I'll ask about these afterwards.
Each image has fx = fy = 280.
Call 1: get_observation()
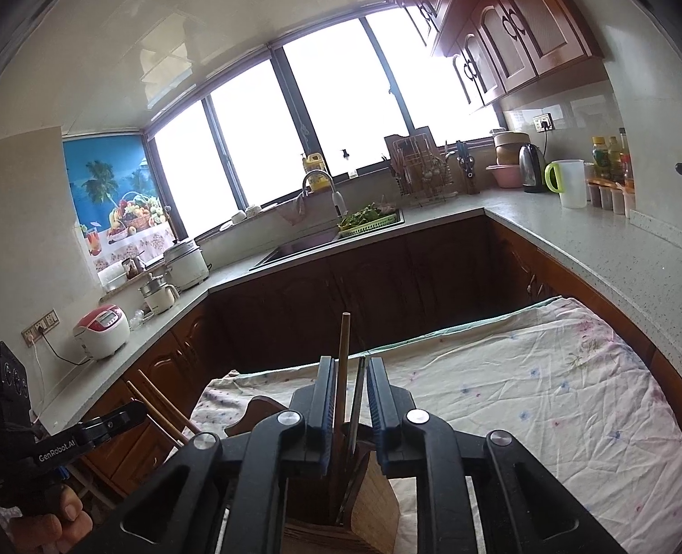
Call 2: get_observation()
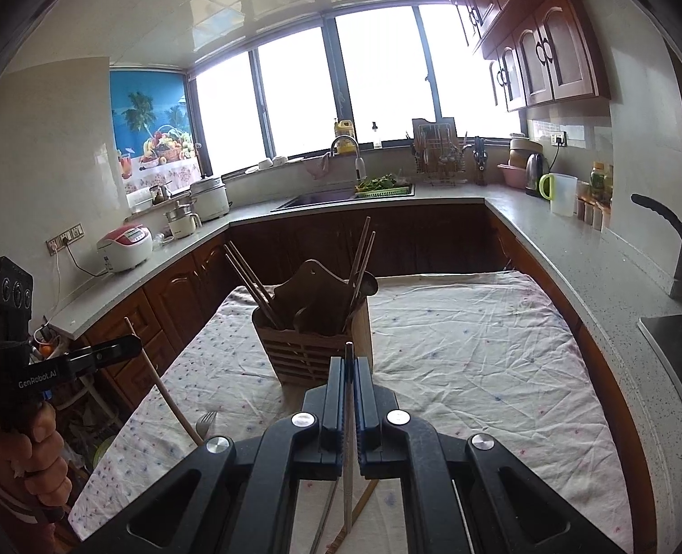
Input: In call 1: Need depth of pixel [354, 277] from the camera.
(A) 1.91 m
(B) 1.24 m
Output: (B) 1.24 m
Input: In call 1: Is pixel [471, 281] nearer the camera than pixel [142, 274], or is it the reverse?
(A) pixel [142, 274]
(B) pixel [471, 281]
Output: (B) pixel [471, 281]
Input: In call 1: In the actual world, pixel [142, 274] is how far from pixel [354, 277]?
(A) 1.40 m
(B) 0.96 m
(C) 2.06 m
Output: (A) 1.40 m
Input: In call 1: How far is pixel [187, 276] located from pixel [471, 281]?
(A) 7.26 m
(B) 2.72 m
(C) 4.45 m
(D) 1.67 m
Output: (D) 1.67 m
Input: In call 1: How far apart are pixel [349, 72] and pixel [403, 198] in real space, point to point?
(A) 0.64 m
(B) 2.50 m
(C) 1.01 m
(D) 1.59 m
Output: (C) 1.01 m
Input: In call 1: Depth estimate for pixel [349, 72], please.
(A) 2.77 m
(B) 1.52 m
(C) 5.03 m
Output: (B) 1.52 m
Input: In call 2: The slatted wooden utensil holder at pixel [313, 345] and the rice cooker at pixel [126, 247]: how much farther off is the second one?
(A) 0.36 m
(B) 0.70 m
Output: (B) 0.70 m
